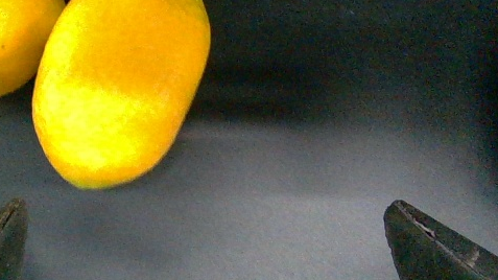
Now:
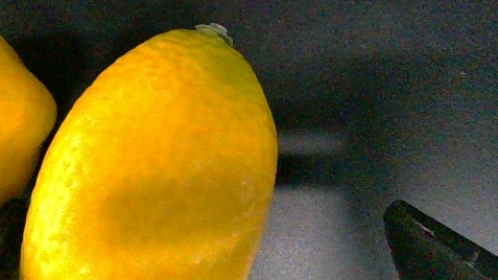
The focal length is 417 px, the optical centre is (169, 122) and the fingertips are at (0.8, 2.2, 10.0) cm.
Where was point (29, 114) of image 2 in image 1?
[50, 7]
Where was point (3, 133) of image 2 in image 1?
[34, 15]
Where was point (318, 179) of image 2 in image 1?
[261, 113]
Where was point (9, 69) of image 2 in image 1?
out of view
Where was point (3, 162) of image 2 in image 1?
[33, 34]
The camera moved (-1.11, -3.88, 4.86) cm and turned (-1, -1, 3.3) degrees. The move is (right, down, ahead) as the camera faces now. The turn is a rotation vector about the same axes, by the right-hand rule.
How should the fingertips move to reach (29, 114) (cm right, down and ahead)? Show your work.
In image 1: (50, 7)
Lens distortion: small
Without the rotation = (50, 7) rotated by (1, 1, -3.3) degrees = (51, 7)
Disparity in y = 7 - 114 = -107 px
Pixels from centre = 7 - 122 = -115 px
Depth = (focal length * move down - pixels from centre * move ahead) / disparity = (417 * (-3.88) - (-115) * 4.86) / (-107) = (-1617.96 - (-558.9)) / (-107) = -1059.06 / (-107) = 9.9 cm
Right of the camera = (x - centre x) * depth / focal length = (29 - 169) * 9.9 / 417 = -3.3 cm
Down from the camera = (y - centre y) * depth / focal length = (114 - 122) * 9.9 / 417 = -0.2 cm
From the fingertips = (right, down, depth) - fingertips = (-3.3, -0.2, 9.9) - (0.8, 2.2, 10.0) = (-4.1, -2.4, -0.1) cm
Between the fingers? no
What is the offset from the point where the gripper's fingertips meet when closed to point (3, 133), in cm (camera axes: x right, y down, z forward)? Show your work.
In image 1: (34, 15)
Lens distortion: small
Without the rotation = (34, 15) rotated by (1, 1, -3.3) degrees = (35, 16)
Disparity in y = 16 - 133 = -117 px
Pixels from centre = 16 - 122 = -106 px
Depth = (focal length * move down - pixels from centre * move ahead) / disparity = (417 * (-3.88) - (-106) * 4.86) / (-117) = (-1617.96 - (-515.16)) / (-117) = -1102.8 / (-117) = 9.4 cm
Right of the camera = (x - centre x) * depth / focal length = (3 - 169) * 9.4 / 417 = -3.7 cm
Down from the camera = (y - centre y) * depth / focal length = (133 - 122) * 9.4 / 417 = 0.2 cm
From the fingertips = (right, down, depth) - fingertips = (-3.7, 0.2, 9.4) - (0.8, 2.2, 10.0) = (-4.5, -2.0, -0.6) cm
Between the fingers? no
